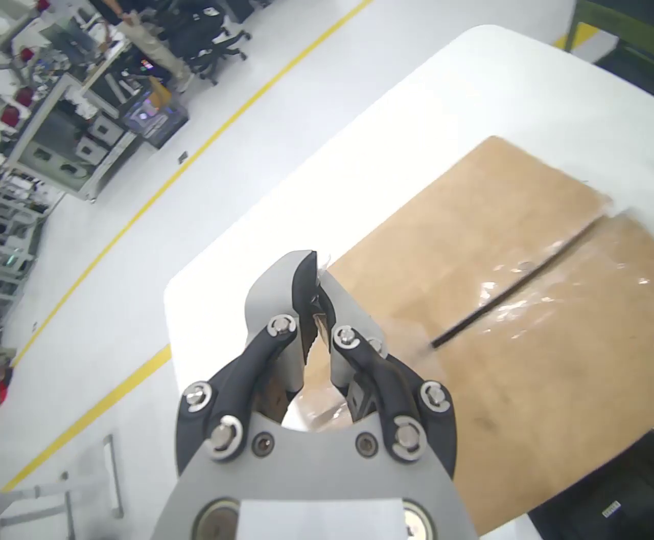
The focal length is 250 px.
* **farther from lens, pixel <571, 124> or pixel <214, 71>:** Pixel <214, 71>
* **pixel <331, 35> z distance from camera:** 5.7 feet
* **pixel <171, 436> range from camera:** 4.1 feet
